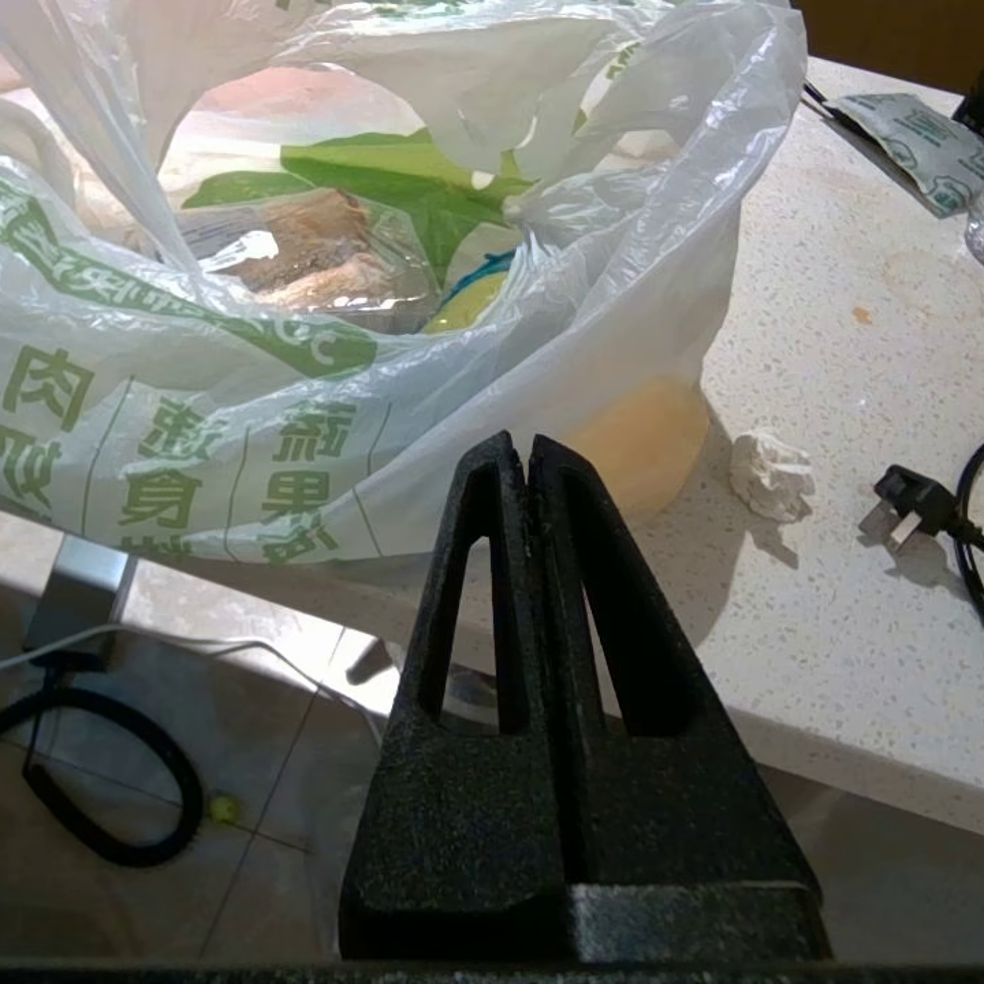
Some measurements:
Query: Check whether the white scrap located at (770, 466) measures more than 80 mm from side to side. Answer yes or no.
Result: no
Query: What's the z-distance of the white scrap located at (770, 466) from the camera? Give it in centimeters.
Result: 42.3 cm
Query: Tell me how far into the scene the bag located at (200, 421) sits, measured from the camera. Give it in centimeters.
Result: 31.6 cm
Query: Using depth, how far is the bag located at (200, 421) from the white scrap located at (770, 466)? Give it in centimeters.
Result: 26.6 cm
